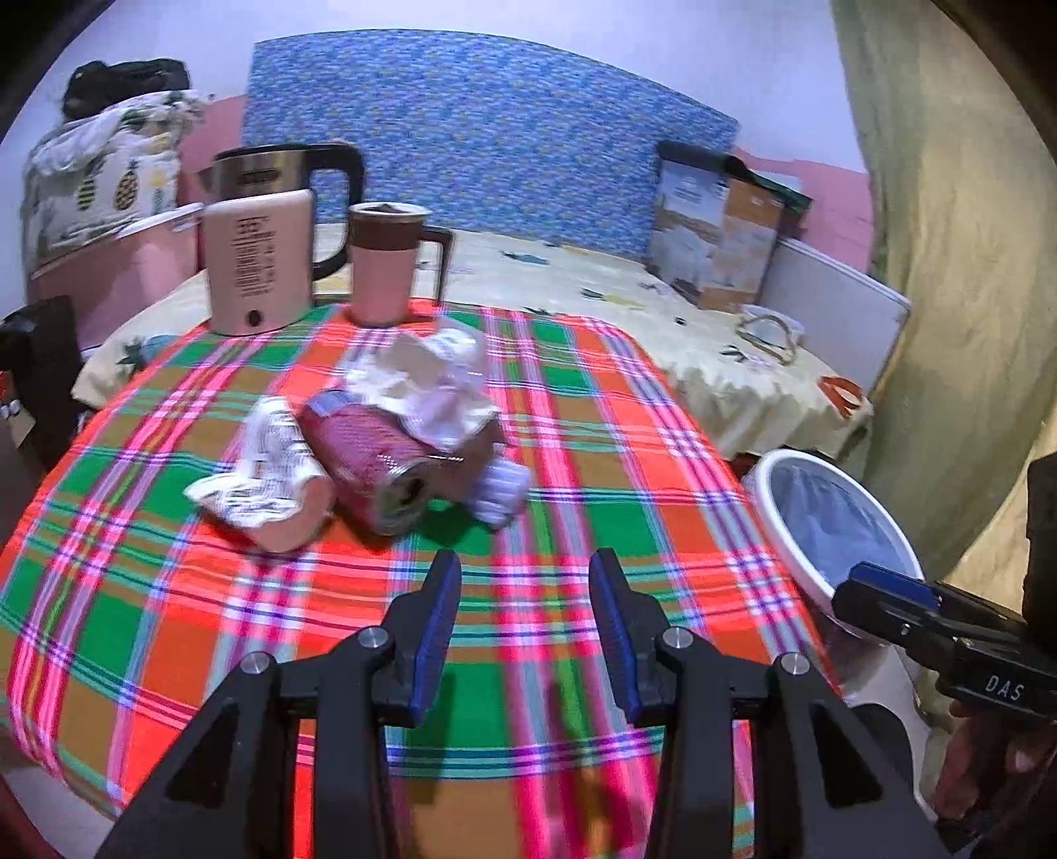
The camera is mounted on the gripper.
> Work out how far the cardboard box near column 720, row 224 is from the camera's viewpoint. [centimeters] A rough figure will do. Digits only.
106
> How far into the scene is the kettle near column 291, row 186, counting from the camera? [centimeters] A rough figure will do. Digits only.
32
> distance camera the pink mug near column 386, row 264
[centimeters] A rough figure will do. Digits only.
39
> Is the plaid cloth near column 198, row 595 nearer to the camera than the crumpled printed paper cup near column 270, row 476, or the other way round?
plaid cloth
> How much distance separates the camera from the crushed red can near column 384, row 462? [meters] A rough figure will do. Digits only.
0.19
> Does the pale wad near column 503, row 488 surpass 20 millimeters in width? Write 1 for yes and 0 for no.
1
